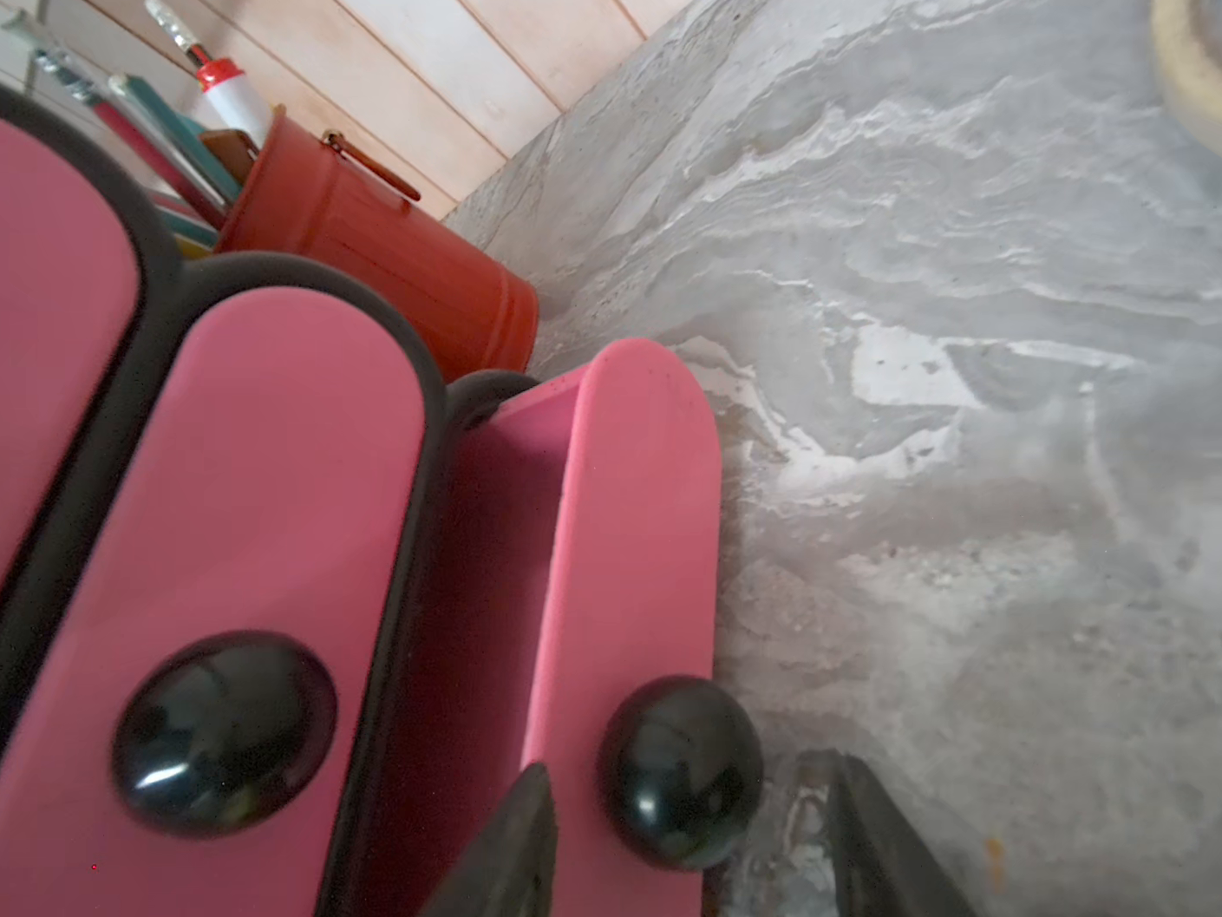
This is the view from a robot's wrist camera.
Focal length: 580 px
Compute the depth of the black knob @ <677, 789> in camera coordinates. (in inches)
4.0 inches
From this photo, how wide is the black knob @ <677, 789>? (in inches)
1.2 inches
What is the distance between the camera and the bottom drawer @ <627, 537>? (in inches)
5.1 inches
